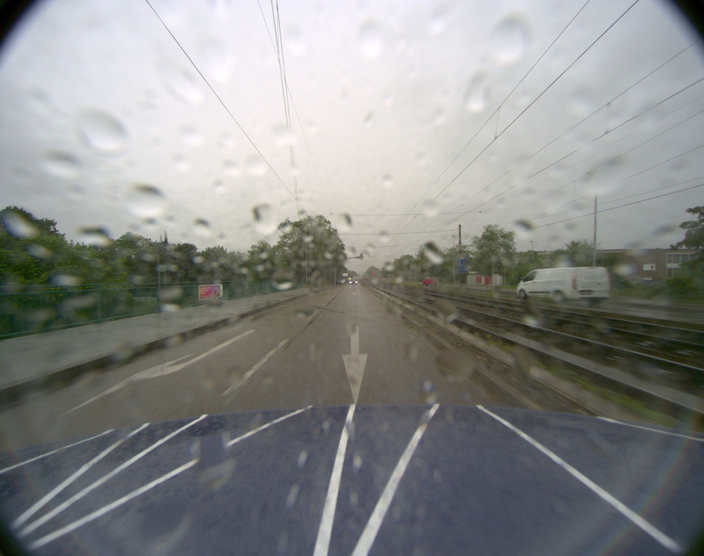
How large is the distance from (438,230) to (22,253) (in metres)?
54.8

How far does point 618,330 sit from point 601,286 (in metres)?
5.65

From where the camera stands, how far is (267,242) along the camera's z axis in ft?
227

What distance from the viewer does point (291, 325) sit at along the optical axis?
354 inches

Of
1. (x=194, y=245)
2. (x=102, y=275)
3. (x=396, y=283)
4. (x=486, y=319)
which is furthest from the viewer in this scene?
(x=194, y=245)

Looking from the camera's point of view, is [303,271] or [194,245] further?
[194,245]

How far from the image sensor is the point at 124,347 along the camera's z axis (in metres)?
5.89

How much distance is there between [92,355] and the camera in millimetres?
5343

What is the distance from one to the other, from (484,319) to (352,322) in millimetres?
4905

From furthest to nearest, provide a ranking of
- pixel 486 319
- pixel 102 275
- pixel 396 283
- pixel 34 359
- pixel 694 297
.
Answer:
pixel 396 283, pixel 102 275, pixel 694 297, pixel 486 319, pixel 34 359

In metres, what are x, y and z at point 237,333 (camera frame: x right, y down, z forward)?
(-3.74, 1.70, 8.00)

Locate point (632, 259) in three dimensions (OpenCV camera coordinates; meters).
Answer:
(86.18, -6.43, 76.29)

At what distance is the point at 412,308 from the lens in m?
11.8

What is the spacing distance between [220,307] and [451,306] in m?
13.0

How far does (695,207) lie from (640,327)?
35521mm

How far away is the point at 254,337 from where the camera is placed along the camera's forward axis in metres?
7.34

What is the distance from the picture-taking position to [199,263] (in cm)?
7301

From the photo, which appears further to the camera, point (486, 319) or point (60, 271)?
point (60, 271)

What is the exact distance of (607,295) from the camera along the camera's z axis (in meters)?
11.3

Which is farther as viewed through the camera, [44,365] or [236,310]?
[236,310]

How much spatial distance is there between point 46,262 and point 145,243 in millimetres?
63321

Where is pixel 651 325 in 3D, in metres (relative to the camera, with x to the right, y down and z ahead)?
(9.10, 1.38, 7.55)

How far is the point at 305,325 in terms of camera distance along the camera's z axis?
9043 mm
